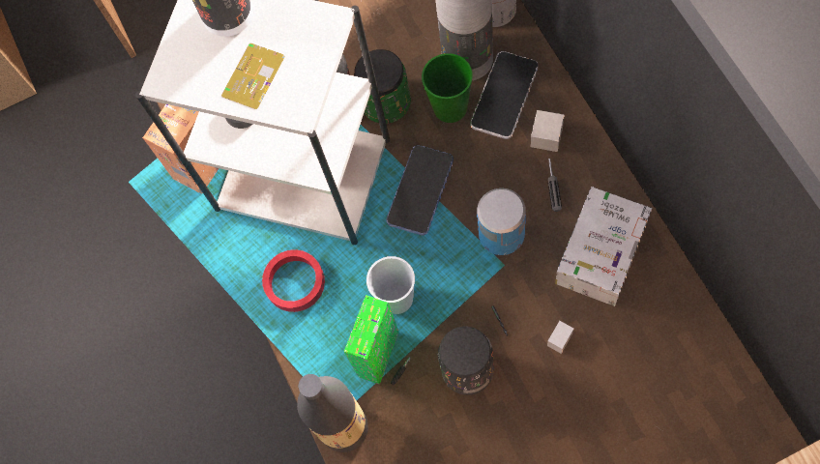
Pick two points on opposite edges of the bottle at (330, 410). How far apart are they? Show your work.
Real span ≈ 7.2 cm
Edges: (309, 428), (351, 395)
Span in pixels = √((351 - 309)² + (428 - 395)²) = 53 px
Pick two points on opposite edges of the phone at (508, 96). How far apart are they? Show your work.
Real span ≈ 7.3 cm
Edges: (484, 87), (524, 102)
Span in pixels = √((524 - 484)² + (102 - 87)²) = 43 px
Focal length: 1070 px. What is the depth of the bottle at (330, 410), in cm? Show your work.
Distance = focal length · real span / span in pixels = 1070 · 7.2 / 53 = 145.4 cm
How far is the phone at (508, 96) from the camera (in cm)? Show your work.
Distance = focal length · real span / span in pixels = 1070 · 7.3 / 43 = 181.7 cm
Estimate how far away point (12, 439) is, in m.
2.346
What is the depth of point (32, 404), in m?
2.369
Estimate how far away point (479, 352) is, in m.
1.550
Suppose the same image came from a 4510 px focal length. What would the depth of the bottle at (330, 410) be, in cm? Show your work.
Distance = focal length · real span / span in pixels = 4510 · 7.2 / 53 = 612.7 cm
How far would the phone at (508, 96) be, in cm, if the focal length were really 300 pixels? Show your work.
Distance = focal length · real span / span in pixels = 300 · 7.3 / 43 = 50.9 cm
